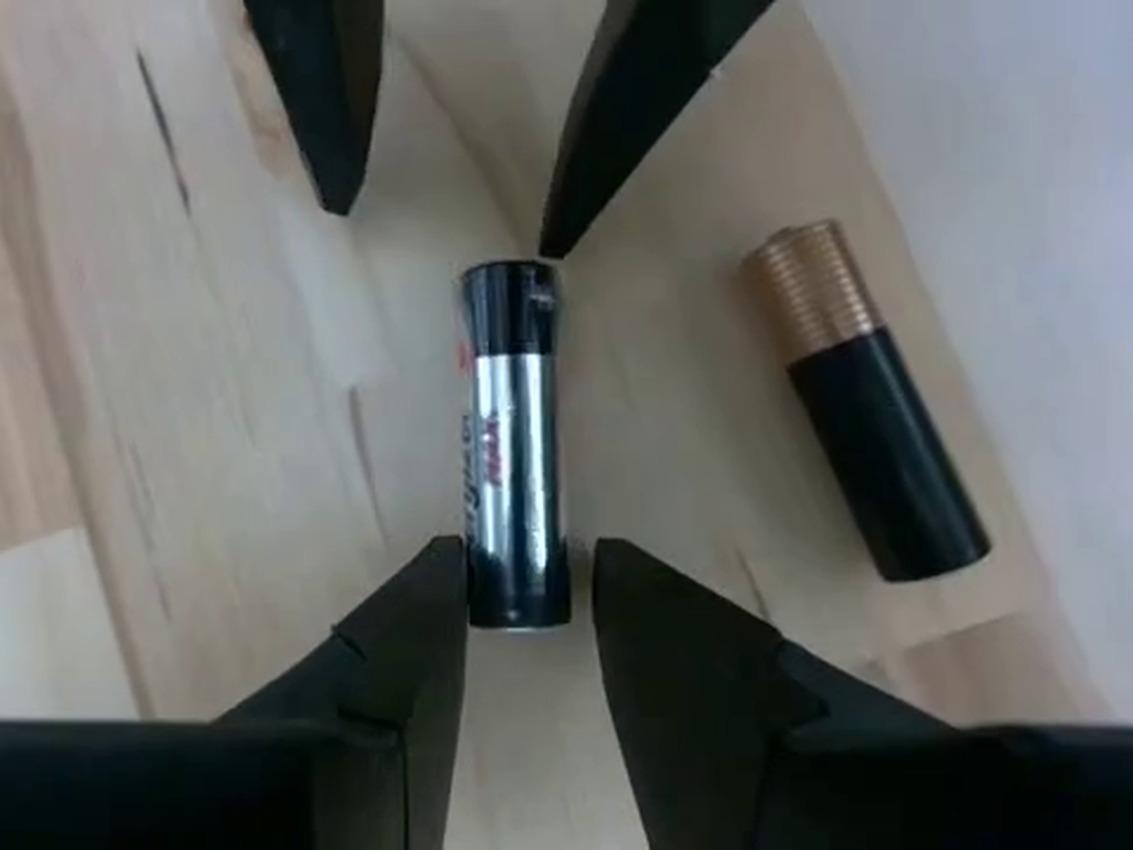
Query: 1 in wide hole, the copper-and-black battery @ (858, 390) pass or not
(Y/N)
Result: Y
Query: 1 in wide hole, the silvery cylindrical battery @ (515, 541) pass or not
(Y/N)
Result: Y
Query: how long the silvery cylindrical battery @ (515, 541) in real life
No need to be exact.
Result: ~2 in
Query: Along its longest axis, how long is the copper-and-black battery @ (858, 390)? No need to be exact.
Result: ~2 in
